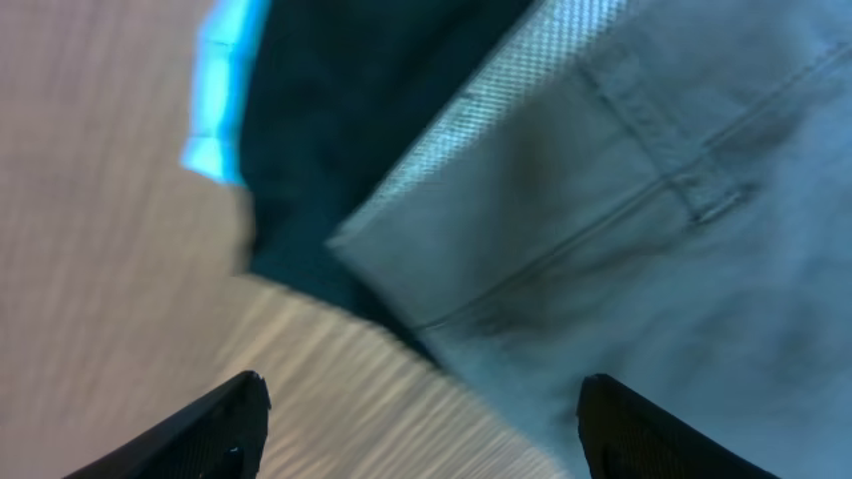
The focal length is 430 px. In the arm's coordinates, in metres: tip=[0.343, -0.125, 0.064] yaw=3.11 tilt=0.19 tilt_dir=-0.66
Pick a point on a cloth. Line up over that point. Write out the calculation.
Cloth: pixel (660, 166)
Spot straight below the gripper: (450, 279)
Error right in the image ≈ 0.066 m
Error up in the image ≈ 0.042 m
Image right, in the arm's axes = (cos(yaw), sin(yaw)) = (cos(3.11), sin(3.11)) = (-1.000, 0.032)
Image up, in the arm's axes = (-sin(yaw), cos(yaw)) = (-0.032, -1.000)
Move = error right × image right + error up × image up = 0.066 × (-1.000, 0.032) + 0.042 × (-0.032, -1.000) = (-0.067, -0.040) m
Goal = tip + move = (0.343, -0.125) + (-0.067, -0.040) = (0.276, -0.165) m
Distance to move = √((-0.067)² + (-0.040)²) = 0.078 m
Already lined up (within 0.02 m)? 0.078 ≥ 0.02, so no
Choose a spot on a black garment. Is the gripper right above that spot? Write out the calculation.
Black garment: pixel (365, 64)
Spot straight below the gripper: (450, 279)
Error right in the image ≈ -0.029 m
Error up in the image ≈ 0.072 m
Image right, in the arm's axes = (cos(yaw), sin(yaw)) = (cos(3.11), sin(3.11)) = (-1.000, 0.032)
Image up, in the arm's axes = (-sin(yaw), cos(yaw)) = (-0.032, -1.000)
Move = error right × image right + error up × image up = -0.029 × (-1.000, 0.032) + 0.072 × (-0.032, -1.000) = (0.027, -0.073) m
Goal = tip + move = (0.343, -0.125) + (0.027, -0.073) = (0.370, -0.198) m
Distance to move = √(0.027² + (-0.073)²) = 0.078 m
Lined up (within 0.02 m)? 0.078 ≥ 0.02, so no
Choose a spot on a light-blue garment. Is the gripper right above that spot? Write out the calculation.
Light-blue garment: pixel (229, 39)
Spot straight below the gripper: (450, 279)
Error right in the image ≈ -0.079 m
Error up in the image ≈ 0.082 m
Image right, in the arm's axes = (cos(yaw), sin(yaw)) = (cos(3.11), sin(3.11)) = (-1.000, 0.032)
Image up, in the arm's axes = (-sin(yaw), cos(yaw)) = (-0.032, -1.000)
Move = error right × image right + error up × image up = -0.079 × (-1.000, 0.032) + 0.082 × (-0.032, -1.000) = (0.076, -0.085) m
Goal = tip + move = (0.343, -0.125) + (0.076, -0.085) = (0.419, -0.210) m
Distance to move = √(0.076² + (-0.085)²) = 0.114 m
Lined up (within 0.02 m)? 0.114 ≥ 0.02, so no
